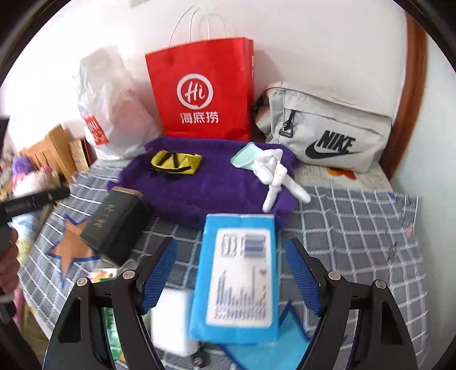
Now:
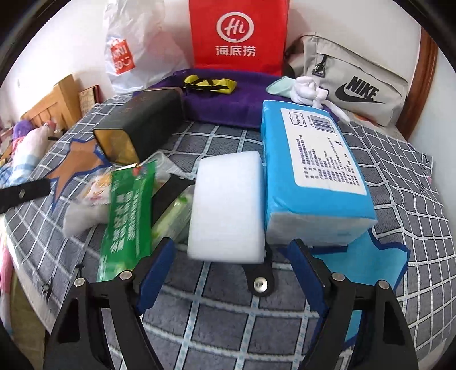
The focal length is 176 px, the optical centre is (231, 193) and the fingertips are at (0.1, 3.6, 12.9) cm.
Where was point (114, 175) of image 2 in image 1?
[102, 280]
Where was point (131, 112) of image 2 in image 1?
[104, 227]
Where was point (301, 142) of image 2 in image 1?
[222, 280]
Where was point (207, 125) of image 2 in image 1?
[169, 223]
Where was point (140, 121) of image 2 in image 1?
[112, 237]
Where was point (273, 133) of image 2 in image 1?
[202, 268]
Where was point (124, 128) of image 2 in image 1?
[100, 248]
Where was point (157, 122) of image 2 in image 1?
[126, 230]
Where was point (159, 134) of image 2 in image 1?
[130, 237]
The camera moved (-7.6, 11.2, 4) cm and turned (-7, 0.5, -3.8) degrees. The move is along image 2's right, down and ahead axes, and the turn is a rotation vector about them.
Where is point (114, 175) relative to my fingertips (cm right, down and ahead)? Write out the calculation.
In image 1: (102, 280)
Lens distortion: too large to triangulate
Estimated depth ≈ 15.6 cm
Right of the camera ≈ -12.4 cm
Down from the camera ≈ -2.0 cm
Offset = (right, down, depth) - fingertips = (-12.4, -2.0, 15.6) - (0.1, 3.6, 12.9) = (-12.5, -5.6, 2.7) cm
Between the fingers? no
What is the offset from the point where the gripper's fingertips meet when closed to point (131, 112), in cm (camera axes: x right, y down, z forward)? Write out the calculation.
In image 1: (104, 227)
Lens distortion: too large to triangulate
Estimated depth ≈ 17.1 cm
Right of the camera ≈ -12.1 cm
Down from the camera ≈ -9.8 cm
Offset = (right, down, depth) - fingertips = (-12.1, -9.8, 17.1) - (0.1, 3.6, 12.9) = (-12.2, -13.4, 4.2) cm
Between the fingers? no
